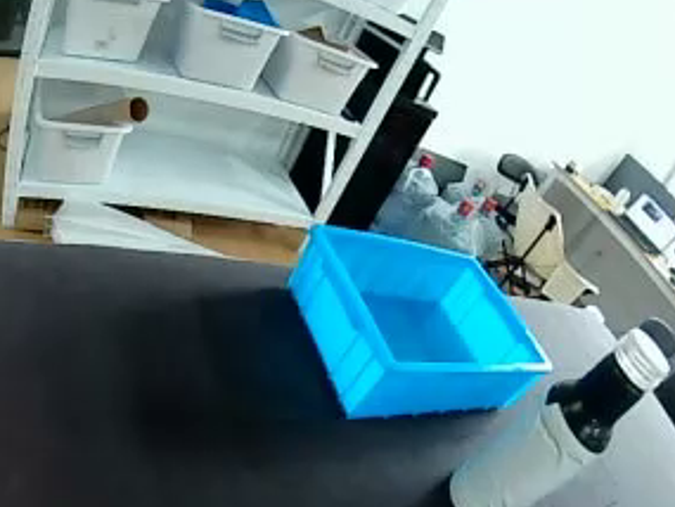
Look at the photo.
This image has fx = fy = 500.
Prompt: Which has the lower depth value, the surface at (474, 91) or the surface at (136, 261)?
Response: The surface at (136, 261) is nearer.

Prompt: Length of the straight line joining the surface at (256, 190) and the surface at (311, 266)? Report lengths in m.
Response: Around 1.48 meters.

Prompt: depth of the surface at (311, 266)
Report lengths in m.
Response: 0.44 meters.

